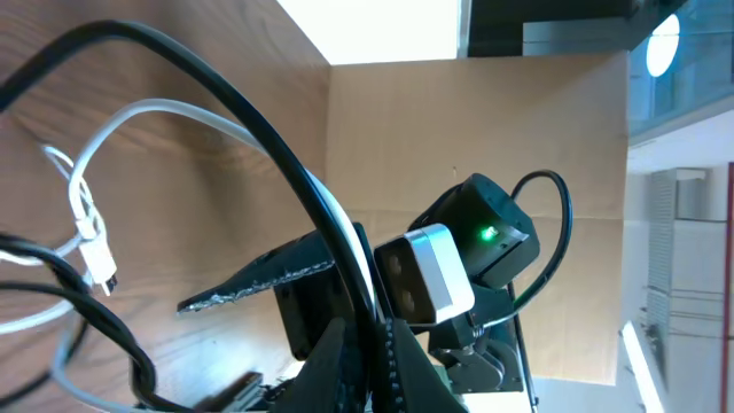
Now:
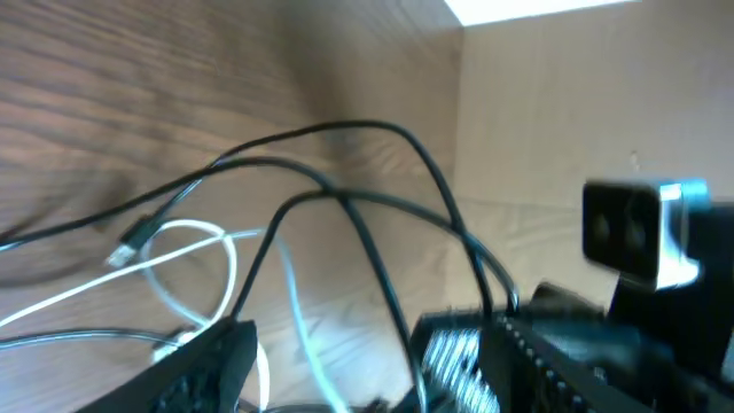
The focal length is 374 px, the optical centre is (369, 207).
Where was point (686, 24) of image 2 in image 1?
[480, 80]
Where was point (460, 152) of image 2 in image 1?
[329, 167]
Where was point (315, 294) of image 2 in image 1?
[192, 262]
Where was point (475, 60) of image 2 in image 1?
[340, 93]
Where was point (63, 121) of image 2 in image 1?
out of view
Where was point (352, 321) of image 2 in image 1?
hidden
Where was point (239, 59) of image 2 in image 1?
[132, 64]
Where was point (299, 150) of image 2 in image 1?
[180, 141]
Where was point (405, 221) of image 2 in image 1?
[277, 218]
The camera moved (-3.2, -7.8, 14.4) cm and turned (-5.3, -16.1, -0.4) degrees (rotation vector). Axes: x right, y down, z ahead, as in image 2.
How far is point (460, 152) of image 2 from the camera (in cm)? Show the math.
In image 1: (329, 167)
Lens distortion: small
Without the rotation = (329, 167) rotated by (5.3, 16.1, 0.4) degrees = (436, 131)
Parallax in x = 436 - 460 = -24 px
Pixels from centre = 436 - 369 = 67 px
Depth = (focal length * move right - pixels from centre * move ahead) / parallax = (374 * (-3.2) - 67 * 14.4) / (-24) = (-1196.8 - 964.8) / (-24) = -2161.6 / (-24) = 90.1 cm
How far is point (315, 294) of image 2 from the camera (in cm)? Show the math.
In image 1: (192, 262)
Lens distortion: small
Without the rotation = (192, 262) rotated by (5.3, 16.1, 0.4) degrees = (309, 223)
Parallax in y = 223 - 294 = -71 px
Pixels from centre = 223 - 207 = 16 px
Depth = (focal length * move down - pixels from centre * move ahead) / parallax = (374 * (-7.8) - 16 * 14.4) / (-71) = (-2917.2 - 230.4) / (-71) = -3147.6 / (-71) = 44.3 cm
